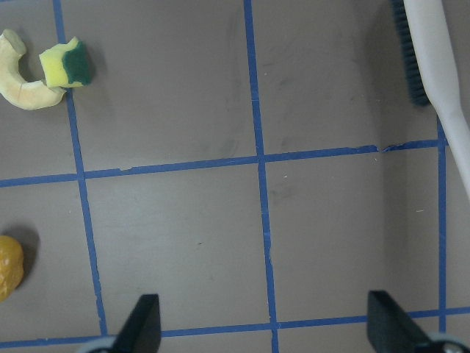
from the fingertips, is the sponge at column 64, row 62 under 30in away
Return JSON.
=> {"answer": true}
